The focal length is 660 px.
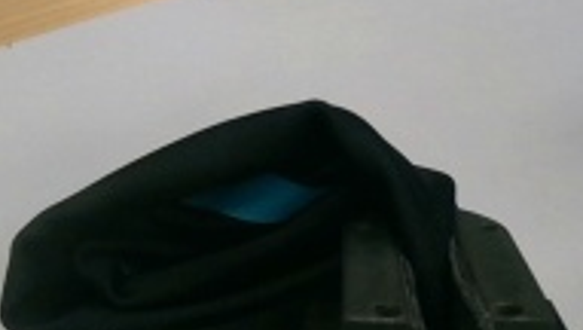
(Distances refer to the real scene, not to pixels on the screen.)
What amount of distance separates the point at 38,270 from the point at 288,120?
57 millimetres

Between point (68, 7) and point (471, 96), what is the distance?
24.3cm

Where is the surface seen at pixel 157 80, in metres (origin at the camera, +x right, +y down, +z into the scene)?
(-0.069, -0.043, 0.357)

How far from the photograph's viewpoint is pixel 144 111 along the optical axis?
342 mm

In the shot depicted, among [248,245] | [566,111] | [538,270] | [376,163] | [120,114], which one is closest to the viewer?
[376,163]

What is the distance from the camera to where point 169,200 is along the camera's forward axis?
0.120 m

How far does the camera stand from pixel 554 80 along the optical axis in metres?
0.394

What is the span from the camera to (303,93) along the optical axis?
14.30 inches

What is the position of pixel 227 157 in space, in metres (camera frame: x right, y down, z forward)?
(-0.011, -0.001, 0.114)

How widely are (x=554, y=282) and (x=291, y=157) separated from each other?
23.3 cm

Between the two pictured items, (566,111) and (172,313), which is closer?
(172,313)

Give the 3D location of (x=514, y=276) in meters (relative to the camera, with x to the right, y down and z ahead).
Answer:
(0.030, 0.015, 0.085)

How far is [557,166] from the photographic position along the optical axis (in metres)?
0.349

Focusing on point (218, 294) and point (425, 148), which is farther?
point (425, 148)

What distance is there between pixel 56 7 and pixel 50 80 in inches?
3.36

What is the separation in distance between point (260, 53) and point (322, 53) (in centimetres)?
3.5

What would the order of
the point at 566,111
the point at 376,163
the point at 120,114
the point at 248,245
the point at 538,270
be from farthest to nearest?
the point at 566,111
the point at 120,114
the point at 538,270
the point at 248,245
the point at 376,163

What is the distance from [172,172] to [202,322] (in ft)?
0.096

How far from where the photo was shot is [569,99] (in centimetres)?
38.5

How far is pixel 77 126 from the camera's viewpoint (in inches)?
13.05

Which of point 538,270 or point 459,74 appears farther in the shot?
point 459,74

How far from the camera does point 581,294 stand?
298mm

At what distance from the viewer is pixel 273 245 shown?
11.9 centimetres
